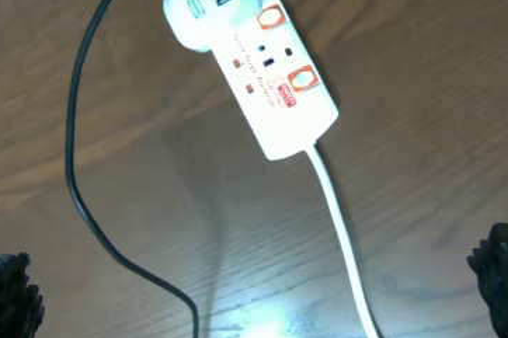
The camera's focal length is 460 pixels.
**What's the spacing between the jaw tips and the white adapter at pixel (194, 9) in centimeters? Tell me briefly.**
25.7 centimeters in a straight line.

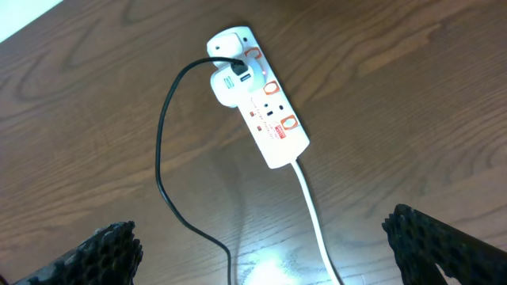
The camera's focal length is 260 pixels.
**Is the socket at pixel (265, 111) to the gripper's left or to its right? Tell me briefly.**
My answer: right.

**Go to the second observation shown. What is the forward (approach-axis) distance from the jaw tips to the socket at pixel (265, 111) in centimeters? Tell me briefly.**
Approximately 26.3 centimeters.

